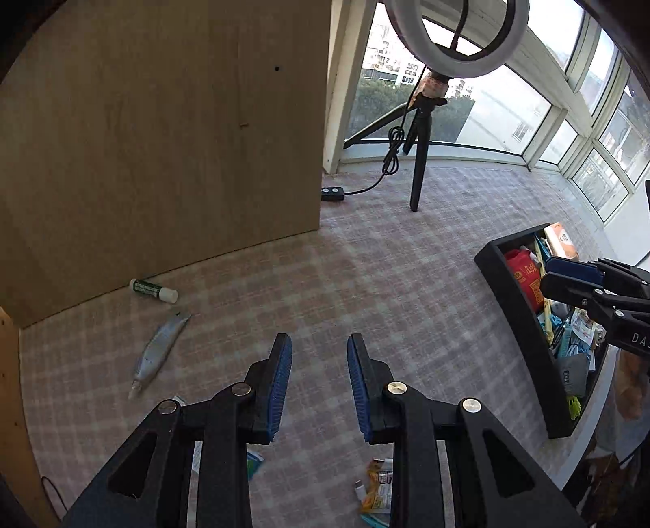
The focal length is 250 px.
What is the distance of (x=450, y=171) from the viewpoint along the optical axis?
1.562 ft

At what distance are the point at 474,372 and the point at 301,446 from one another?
226 mm

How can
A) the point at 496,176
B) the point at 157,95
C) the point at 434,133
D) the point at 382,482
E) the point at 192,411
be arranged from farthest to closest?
the point at 496,176 → the point at 434,133 → the point at 382,482 → the point at 157,95 → the point at 192,411

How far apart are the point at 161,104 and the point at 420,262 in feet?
1.166

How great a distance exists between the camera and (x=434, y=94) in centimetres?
24.2

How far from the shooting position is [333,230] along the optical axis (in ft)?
1.102

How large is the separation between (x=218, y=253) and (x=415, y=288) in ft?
0.832

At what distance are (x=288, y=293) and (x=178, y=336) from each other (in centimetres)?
13.7

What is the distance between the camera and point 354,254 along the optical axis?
32.1 cm

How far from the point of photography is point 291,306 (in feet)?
0.901

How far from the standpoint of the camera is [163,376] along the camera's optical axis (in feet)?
0.696

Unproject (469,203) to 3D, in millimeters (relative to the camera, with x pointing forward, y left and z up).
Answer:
(425, -298, 144)

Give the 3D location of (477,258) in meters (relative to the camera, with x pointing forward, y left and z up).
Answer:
(0.341, -0.249, 0.026)

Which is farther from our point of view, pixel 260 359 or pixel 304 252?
pixel 304 252

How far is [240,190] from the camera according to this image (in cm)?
24.0

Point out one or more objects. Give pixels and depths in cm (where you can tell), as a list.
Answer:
- green-and-white tube (153, 289): 24.5 cm
- yellow snack packet (378, 487)
- teal packet (254, 463): 18.4 cm
- wooden panel (163, 142): 16.5 cm
- silver tube (161, 349): 22.3 cm

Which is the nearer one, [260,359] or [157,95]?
[157,95]

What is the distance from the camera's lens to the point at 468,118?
17.55 inches
